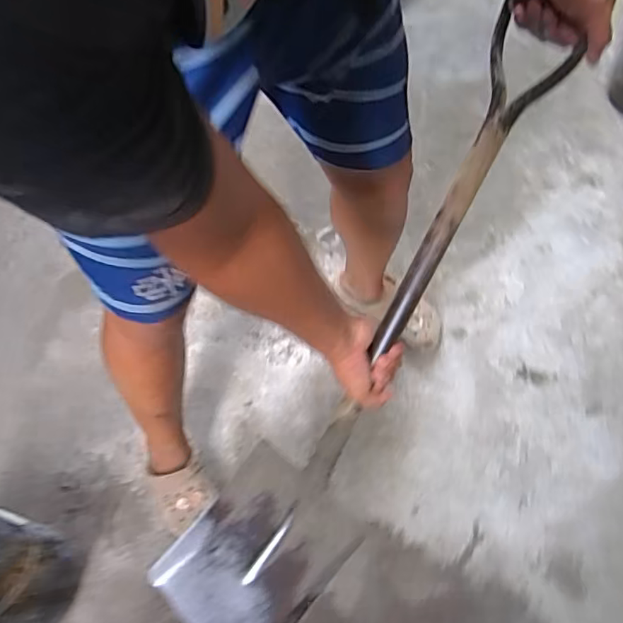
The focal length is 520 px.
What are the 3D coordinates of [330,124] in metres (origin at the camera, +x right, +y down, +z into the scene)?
(0.032, -0.243, 0.718)

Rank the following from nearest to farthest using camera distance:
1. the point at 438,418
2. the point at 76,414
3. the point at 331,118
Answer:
the point at 331,118 < the point at 438,418 < the point at 76,414

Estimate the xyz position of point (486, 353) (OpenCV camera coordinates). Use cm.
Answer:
(42.6, 10.4, 120.3)

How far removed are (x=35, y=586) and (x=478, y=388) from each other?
0.951 metres

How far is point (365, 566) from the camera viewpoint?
1.019 m

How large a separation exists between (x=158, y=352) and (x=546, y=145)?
1.164 m

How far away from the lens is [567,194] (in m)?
1.351

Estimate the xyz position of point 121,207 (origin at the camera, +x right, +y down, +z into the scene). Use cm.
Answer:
(-9.4, -5.1, 29.0)

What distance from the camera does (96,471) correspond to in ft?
4.006

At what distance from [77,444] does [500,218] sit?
1.170 metres

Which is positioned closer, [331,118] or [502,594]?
[331,118]

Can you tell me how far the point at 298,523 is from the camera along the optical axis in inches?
30.43

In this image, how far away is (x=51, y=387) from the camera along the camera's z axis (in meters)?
1.330

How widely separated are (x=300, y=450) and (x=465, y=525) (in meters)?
0.395

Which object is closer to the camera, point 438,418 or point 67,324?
point 438,418

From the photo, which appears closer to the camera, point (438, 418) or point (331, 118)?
point (331, 118)

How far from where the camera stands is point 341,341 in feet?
2.140

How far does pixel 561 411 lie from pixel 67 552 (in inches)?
43.55

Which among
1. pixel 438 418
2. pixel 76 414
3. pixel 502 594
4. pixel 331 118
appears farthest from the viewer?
pixel 76 414

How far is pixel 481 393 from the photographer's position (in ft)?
3.798

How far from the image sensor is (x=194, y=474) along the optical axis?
1.097 metres

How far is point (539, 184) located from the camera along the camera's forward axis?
1365 mm

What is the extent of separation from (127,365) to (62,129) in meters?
0.698
